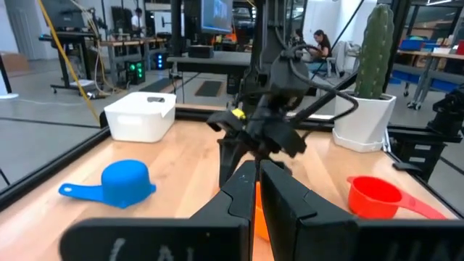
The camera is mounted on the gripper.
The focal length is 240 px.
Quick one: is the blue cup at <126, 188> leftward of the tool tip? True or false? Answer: True
